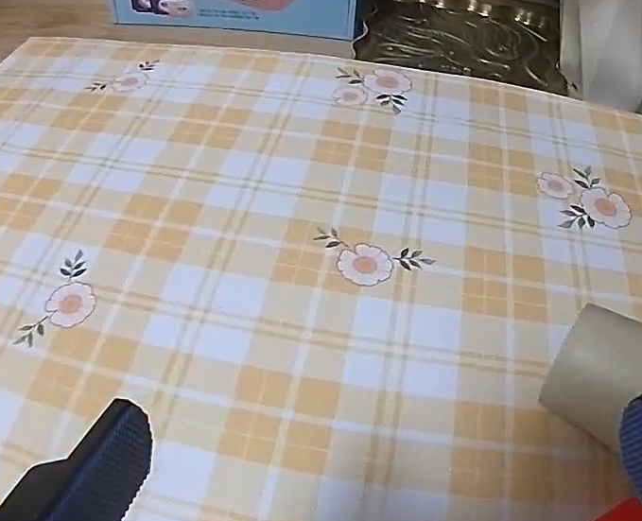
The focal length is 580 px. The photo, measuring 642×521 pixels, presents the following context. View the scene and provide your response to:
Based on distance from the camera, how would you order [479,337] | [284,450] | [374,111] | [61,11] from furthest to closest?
1. [61,11]
2. [374,111]
3. [479,337]
4. [284,450]

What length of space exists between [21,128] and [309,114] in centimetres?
23.1

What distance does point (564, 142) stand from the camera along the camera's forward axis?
0.413 metres

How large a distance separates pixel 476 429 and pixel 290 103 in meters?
0.280

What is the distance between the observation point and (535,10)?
0.611 metres

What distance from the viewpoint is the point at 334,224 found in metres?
0.349

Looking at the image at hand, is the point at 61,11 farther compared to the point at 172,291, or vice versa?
the point at 61,11

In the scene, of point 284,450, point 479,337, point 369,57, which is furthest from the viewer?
point 369,57

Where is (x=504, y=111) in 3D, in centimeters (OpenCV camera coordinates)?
(14.5, -11.9, 43.5)

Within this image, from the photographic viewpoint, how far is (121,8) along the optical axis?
0.572 metres

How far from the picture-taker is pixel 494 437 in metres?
0.258

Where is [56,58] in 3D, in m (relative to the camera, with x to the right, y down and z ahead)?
(-0.253, -0.184, 0.483)

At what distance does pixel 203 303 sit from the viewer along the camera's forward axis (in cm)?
30.8

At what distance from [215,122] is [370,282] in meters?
0.180

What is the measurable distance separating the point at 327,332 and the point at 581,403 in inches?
5.14

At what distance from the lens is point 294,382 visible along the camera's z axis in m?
0.278

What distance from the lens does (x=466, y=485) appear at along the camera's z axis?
243 mm

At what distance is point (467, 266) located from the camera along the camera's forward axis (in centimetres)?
32.9

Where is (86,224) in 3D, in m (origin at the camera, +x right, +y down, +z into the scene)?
(-0.147, -0.021, 0.344)

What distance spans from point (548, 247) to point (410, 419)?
149 mm

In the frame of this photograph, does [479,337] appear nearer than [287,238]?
Yes

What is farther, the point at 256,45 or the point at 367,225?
the point at 256,45

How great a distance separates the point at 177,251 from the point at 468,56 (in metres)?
0.371
